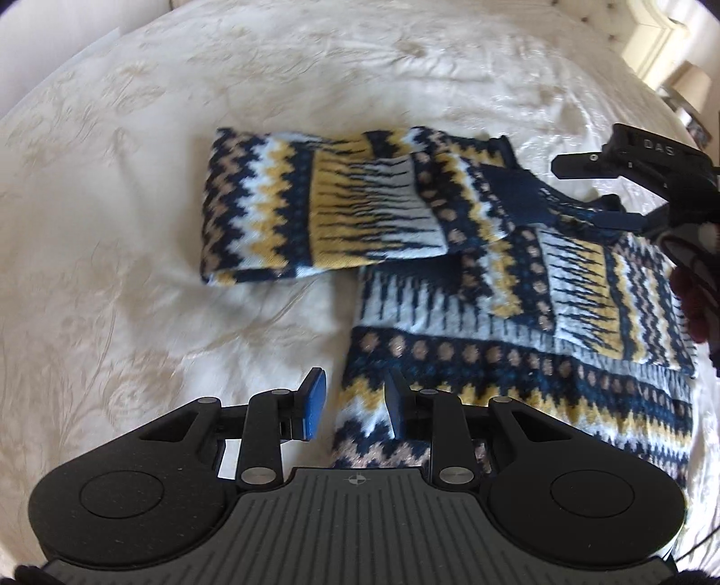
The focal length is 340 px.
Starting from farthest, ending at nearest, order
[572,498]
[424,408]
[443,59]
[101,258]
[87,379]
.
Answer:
[443,59] > [101,258] > [87,379] > [424,408] > [572,498]

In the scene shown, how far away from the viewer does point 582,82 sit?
1.872ft

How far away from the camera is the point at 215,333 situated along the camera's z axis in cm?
18.6

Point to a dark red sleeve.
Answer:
(692,305)

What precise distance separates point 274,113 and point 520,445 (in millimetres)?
314

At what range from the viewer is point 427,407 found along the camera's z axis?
0.099 meters

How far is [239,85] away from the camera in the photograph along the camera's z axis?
28.5cm

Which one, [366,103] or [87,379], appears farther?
[366,103]

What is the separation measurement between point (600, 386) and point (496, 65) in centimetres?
53.8

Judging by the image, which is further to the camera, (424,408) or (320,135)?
(320,135)

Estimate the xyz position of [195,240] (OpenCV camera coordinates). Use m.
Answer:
(-0.109, -0.040, 0.207)

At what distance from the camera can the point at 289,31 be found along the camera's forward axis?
36.7cm

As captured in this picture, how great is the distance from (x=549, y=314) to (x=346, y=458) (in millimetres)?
176

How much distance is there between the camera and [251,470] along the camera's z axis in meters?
0.062

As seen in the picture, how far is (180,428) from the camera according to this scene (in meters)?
0.080

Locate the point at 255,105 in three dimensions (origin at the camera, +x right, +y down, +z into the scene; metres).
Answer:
(-0.097, -0.188, 0.273)

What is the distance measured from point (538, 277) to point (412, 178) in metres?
0.128

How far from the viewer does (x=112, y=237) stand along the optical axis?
191 millimetres
